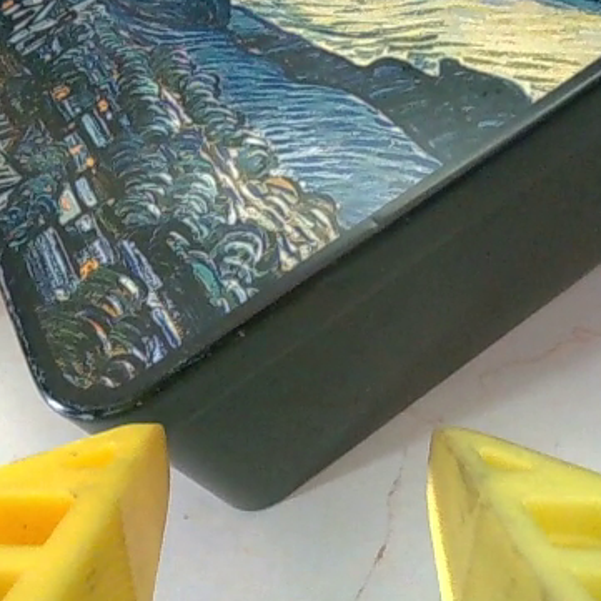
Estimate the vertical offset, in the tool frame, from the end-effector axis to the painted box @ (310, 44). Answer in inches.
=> The TCP, moving up or down in the tool frame to center on the painted box @ (310, 44), needs to go 1.8 inches up.
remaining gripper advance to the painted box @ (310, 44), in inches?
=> Counting only the direction the gripper points, the painted box @ (310, 44) is ahead of the jaw tips by 2.7 inches.
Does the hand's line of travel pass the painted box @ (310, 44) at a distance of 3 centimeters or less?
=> no
